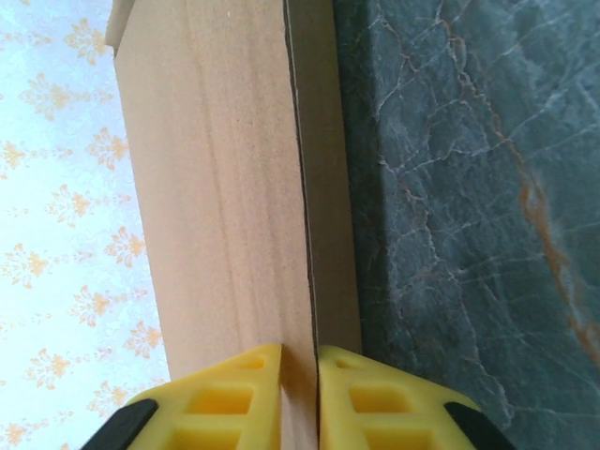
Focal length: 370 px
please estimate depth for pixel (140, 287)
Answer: About 54.6 centimeters.
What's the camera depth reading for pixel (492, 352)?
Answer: About 10.3 centimeters.
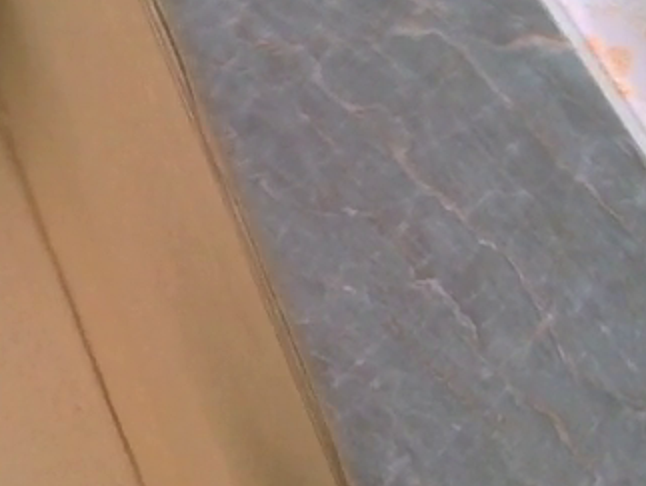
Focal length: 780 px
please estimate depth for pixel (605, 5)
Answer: About 45.6 centimeters.
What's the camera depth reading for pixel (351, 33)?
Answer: About 41.2 centimeters.
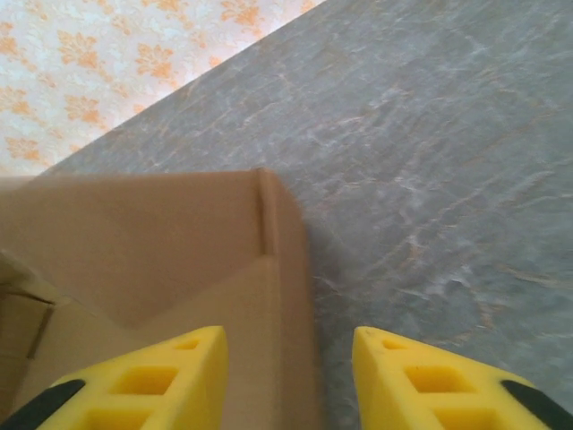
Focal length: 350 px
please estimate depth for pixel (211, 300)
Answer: About 22.9 centimeters.
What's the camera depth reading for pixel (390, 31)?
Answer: About 31.2 centimeters.
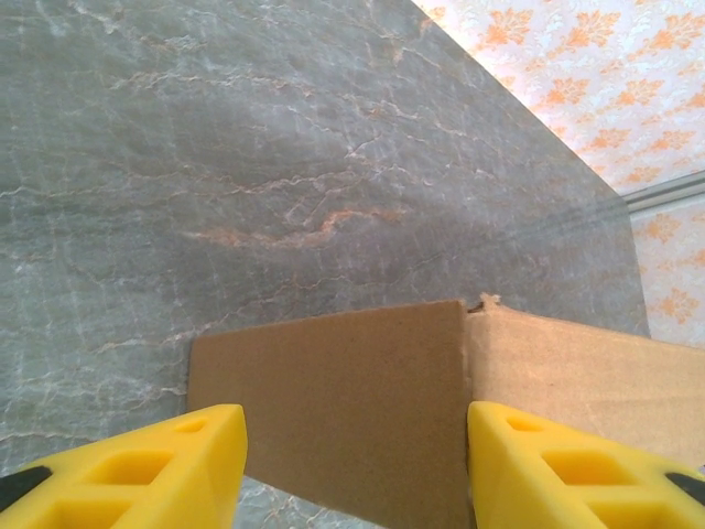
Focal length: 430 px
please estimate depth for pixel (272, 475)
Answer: About 14.0 centimeters.
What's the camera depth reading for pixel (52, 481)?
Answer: About 6.2 centimeters.
